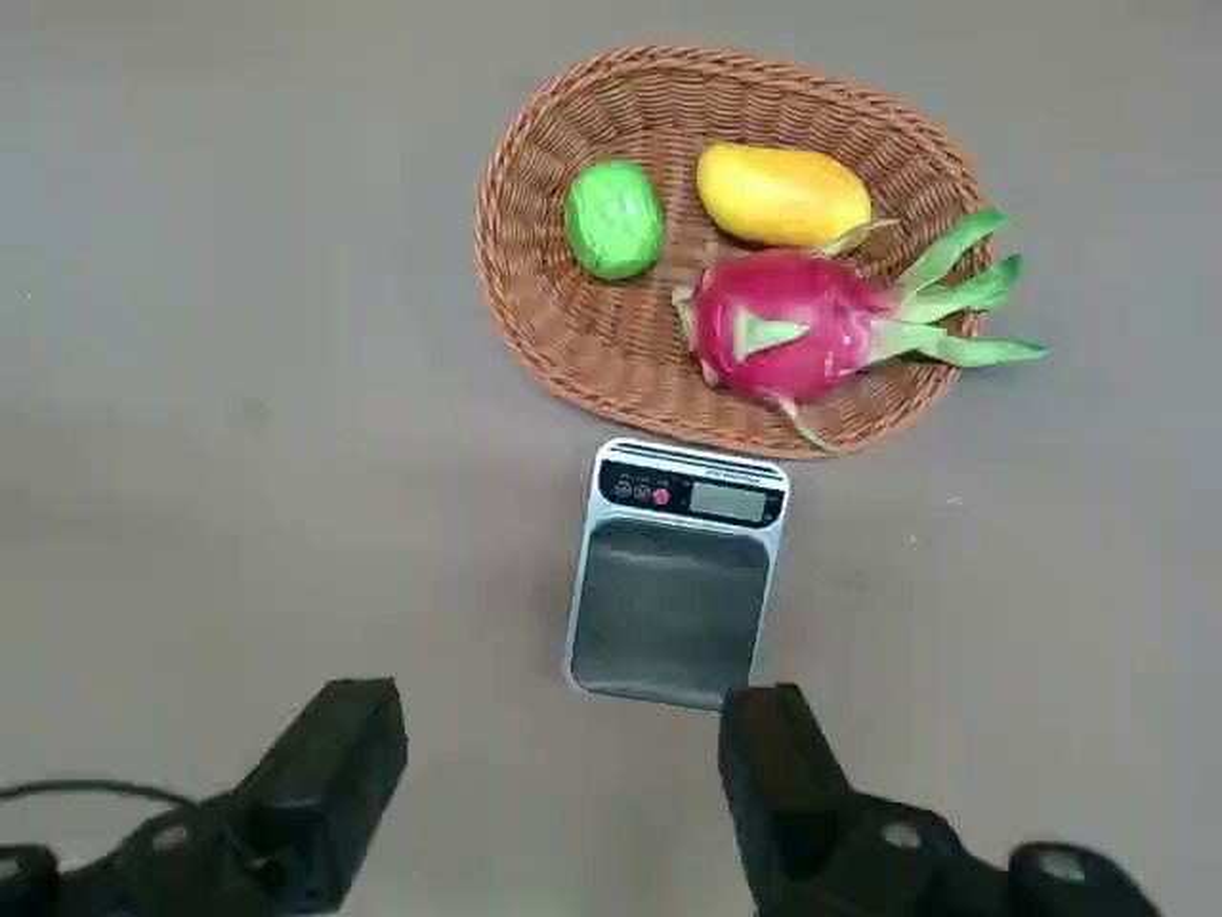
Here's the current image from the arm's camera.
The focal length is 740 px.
Question: Which is nearer to us in this shot, the yellow fruit at <779, 193> or the white electronic scale at <674, 575>?
Answer: The yellow fruit

Question: Along the viewing direction, how far away is the green apple at <613, 216> in mm?
Answer: Around 473mm

Question: For my lab report, what is the width of the green apple at <613, 216> in mm?
Answer: Around 66mm

